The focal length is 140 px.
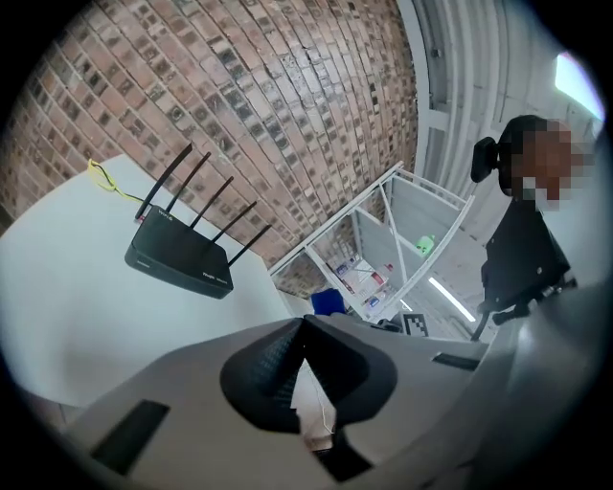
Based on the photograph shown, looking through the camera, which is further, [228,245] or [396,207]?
[396,207]

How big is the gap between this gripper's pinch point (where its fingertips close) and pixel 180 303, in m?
0.29

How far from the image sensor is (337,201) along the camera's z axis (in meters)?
0.94

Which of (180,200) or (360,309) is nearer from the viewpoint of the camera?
(180,200)

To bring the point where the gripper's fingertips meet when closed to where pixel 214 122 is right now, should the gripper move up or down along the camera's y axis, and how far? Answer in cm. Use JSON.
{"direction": "up", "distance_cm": 46.6}

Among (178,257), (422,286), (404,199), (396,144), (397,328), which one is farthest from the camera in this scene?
(422,286)

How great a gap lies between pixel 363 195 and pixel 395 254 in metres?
0.47

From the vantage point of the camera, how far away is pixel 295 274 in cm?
121.5

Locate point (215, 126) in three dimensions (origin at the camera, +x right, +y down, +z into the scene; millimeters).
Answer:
(-312, -403, 376)

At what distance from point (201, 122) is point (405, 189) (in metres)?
1.30

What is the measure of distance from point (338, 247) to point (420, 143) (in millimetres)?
1339

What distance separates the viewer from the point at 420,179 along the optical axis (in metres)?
0.83

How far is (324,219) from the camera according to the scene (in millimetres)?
978

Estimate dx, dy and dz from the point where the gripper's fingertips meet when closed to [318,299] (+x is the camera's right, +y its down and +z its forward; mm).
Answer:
(16, 53, 146)

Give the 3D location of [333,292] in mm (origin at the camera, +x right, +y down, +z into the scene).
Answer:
(55, 98, 266)

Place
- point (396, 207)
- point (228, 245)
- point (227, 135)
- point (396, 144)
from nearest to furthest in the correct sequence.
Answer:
point (227, 135) → point (228, 245) → point (396, 144) → point (396, 207)

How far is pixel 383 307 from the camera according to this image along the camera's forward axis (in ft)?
1.92

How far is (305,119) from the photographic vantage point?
0.51m

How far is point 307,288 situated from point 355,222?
870mm

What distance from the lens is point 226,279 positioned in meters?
0.35

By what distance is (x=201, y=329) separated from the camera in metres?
0.23

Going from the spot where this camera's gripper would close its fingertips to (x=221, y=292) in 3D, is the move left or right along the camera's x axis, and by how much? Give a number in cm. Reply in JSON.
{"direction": "left", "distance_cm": 21.9}

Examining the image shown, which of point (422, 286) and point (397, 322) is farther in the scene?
point (422, 286)

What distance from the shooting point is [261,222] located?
28.74 inches

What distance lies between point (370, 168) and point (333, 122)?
46.5 cm

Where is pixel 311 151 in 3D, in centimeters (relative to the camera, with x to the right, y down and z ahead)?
(3.1, -43.5, 63.0)

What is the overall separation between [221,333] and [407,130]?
160.8cm
